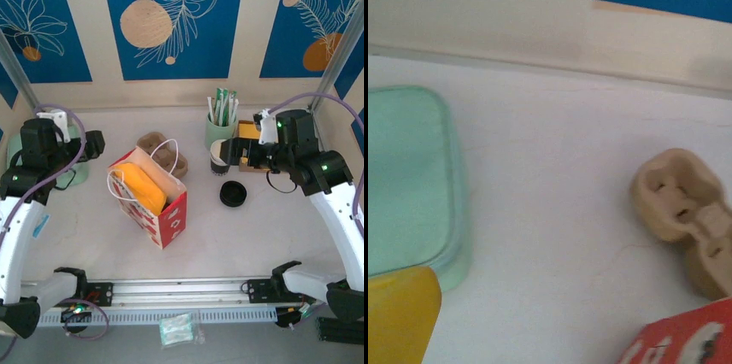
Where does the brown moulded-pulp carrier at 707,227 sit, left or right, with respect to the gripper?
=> right
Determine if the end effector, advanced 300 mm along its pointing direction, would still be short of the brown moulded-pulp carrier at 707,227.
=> no
